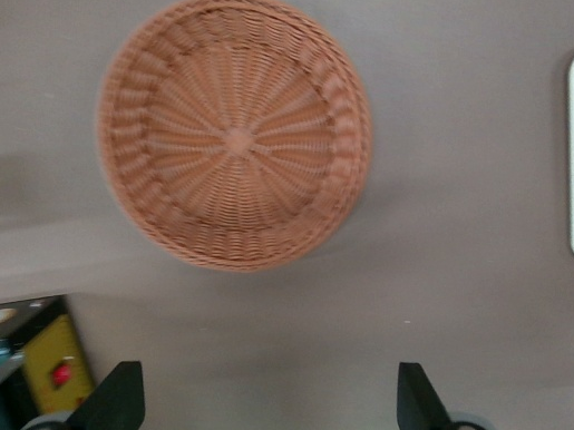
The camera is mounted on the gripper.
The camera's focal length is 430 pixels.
the surface at <156, 310> depth (centimetres): 58.2
dist the surface at <119, 321> to the surface at <156, 310> (centimetres): 5.5
the surface at <183, 192> observed depth (centimetres): 52.7
the surface at <242, 345> depth value (centimetres): 58.9
the surface at <140, 245> depth from viewpoint (centimetres): 56.1
camera depth of the surface at <119, 321> (centimetres): 58.9
the surface at <366, 390> distance from viewpoint (centimetres): 59.7
